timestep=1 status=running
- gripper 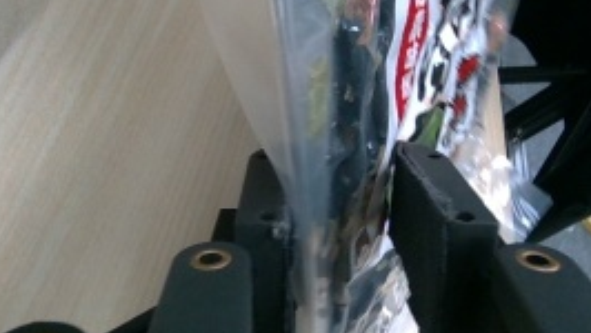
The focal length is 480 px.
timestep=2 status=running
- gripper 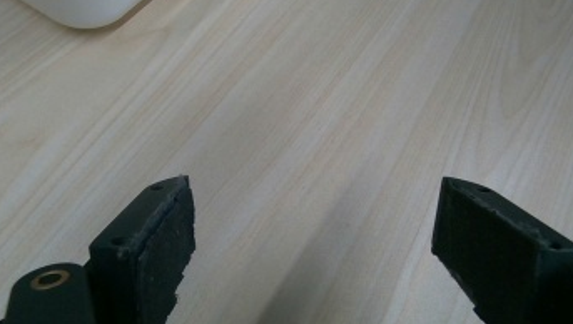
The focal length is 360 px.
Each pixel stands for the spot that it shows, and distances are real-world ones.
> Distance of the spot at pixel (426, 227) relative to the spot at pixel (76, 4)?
About 7.3 in
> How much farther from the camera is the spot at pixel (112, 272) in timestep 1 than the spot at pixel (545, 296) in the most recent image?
2.7 in
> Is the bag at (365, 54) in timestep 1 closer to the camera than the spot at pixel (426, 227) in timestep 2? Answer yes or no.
Yes
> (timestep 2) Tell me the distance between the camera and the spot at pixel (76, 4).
About 6.5 in
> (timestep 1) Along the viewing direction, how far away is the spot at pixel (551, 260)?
About 2.7 in
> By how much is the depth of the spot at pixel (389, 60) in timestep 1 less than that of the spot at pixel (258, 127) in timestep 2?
2.7 in
